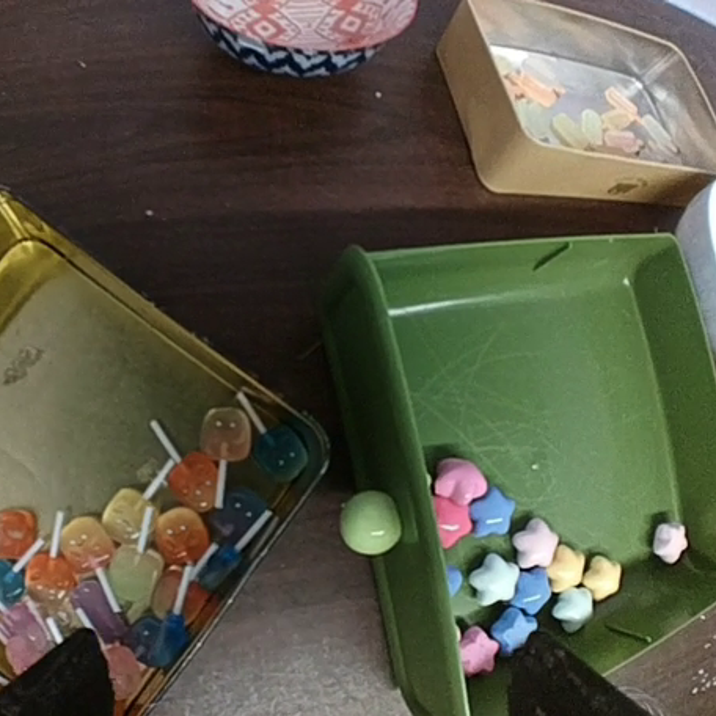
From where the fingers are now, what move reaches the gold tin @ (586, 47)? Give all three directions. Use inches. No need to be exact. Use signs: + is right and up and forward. (+7, +7, +11)
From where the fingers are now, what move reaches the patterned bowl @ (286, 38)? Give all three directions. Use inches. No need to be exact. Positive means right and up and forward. (+0, +6, +7)
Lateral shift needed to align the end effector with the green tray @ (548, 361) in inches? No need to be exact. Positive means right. +5
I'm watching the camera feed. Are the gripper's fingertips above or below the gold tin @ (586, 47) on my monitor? below
